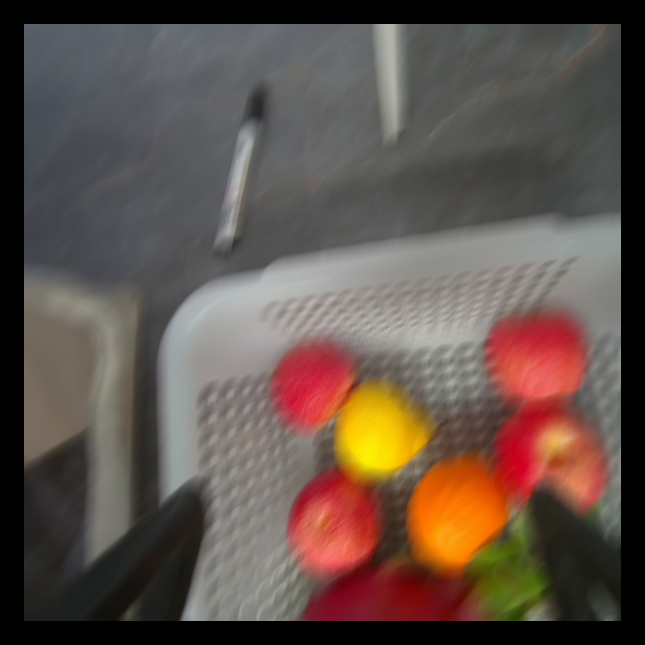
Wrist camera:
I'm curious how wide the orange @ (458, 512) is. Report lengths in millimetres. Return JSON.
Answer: {"estimate_mm": 61}
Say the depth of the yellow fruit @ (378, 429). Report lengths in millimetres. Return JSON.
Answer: {"estimate_mm": 202}
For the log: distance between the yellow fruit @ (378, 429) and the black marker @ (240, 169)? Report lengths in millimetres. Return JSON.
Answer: {"estimate_mm": 229}
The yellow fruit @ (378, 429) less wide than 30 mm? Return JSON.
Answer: {"estimate": false}
